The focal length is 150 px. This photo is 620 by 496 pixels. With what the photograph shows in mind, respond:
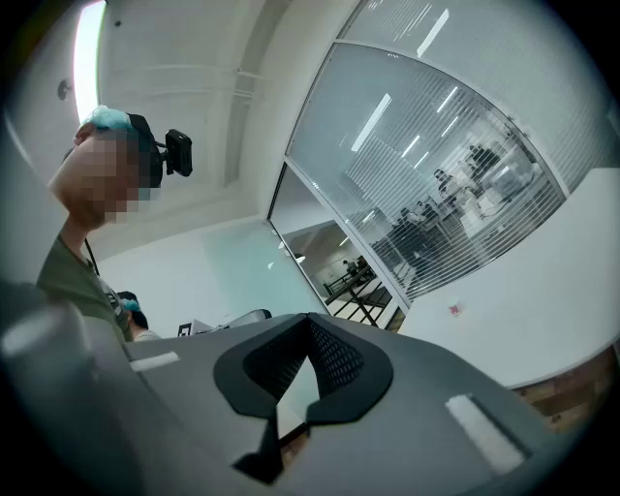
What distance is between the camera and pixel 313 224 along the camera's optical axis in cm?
217.8

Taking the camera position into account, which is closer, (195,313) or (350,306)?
(195,313)

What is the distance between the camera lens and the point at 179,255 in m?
1.28

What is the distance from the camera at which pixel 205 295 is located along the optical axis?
3.944 feet

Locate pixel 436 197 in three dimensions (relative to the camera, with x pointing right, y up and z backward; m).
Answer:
(0.599, 0.213, -0.552)

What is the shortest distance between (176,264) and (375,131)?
2.04m

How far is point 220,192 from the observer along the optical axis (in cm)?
211.0

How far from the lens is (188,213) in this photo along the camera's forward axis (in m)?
1.73

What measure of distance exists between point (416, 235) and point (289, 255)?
1.40 metres

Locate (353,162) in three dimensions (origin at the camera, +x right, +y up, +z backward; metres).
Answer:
(0.263, 0.493, -0.819)

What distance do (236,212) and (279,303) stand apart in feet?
4.75

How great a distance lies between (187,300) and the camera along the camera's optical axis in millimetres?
1102

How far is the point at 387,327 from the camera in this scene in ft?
6.05

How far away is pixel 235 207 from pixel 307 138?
1572 millimetres

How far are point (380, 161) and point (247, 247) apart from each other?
61.39 inches

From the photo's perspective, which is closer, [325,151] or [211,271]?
[325,151]

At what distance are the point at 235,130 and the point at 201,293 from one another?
2.09 m

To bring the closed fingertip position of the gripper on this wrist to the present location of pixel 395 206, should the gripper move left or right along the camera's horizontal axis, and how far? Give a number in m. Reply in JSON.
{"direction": "right", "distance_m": 0.474}

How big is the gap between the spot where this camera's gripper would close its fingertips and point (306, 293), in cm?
159.4

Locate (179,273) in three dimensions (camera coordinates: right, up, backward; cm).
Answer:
(-134.3, -32.6, -118.8)

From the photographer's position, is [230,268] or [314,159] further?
[230,268]

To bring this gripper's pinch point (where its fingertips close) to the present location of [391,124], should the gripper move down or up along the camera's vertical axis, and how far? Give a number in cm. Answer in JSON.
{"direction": "up", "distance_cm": 65.6}

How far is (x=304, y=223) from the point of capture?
2110 millimetres

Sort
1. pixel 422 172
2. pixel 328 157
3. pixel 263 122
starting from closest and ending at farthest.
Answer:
pixel 422 172 → pixel 328 157 → pixel 263 122

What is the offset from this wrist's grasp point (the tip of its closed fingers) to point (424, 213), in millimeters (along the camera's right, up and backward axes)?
(582, 196, -513)

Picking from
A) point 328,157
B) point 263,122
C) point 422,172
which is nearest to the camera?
point 422,172

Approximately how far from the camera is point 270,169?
4.882ft
